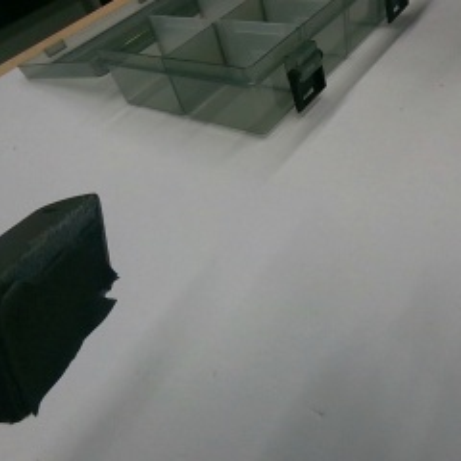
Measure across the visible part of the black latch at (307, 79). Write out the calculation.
Real size ≈ 3.1 cm
Edge pixels: (300, 44), (311, 99)
Apparent size = √((311 − 300)² + (99 − 44)²) = 56 px
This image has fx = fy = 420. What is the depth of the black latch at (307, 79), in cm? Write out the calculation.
Depth = focal length × real size ÷ apparent size = 420 × 3.1 ÷ 56 = 23.2 cm
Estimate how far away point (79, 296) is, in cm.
8.0
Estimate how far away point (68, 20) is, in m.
1.657
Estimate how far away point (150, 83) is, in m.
0.262
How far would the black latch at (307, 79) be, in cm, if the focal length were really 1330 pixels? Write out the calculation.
Depth = focal length × real size ÷ apparent size = 1330 × 3.1 ÷ 56 = 73.6 cm
